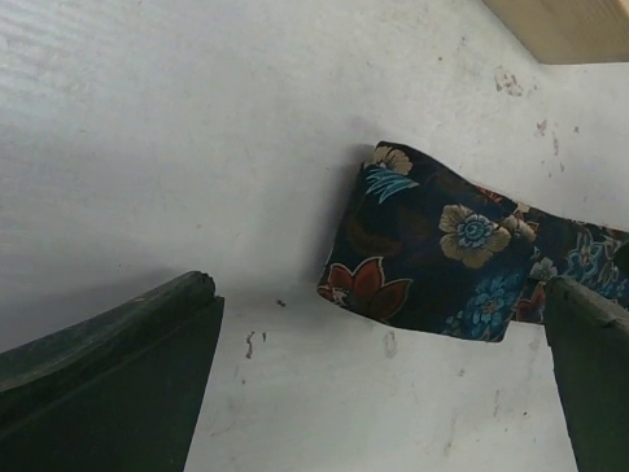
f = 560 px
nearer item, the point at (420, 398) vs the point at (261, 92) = The point at (261, 92).
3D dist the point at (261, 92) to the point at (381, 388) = 0.124 metres.
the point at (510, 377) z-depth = 0.278 metres.
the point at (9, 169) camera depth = 0.138 metres.
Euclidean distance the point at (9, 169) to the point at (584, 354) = 0.134 metres.
